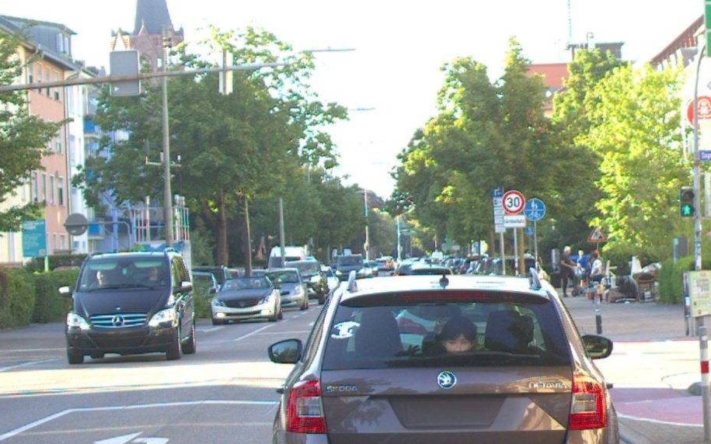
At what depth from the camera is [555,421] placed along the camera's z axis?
486 inches

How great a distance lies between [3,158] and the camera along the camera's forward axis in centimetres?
5963

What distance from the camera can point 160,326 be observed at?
44.3 m

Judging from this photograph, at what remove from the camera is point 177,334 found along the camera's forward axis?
146ft

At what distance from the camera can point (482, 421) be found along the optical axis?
12.3m

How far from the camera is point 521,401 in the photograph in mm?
12290

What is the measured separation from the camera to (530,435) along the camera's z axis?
12.3 metres

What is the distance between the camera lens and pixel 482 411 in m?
12.3

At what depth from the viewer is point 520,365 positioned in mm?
12357
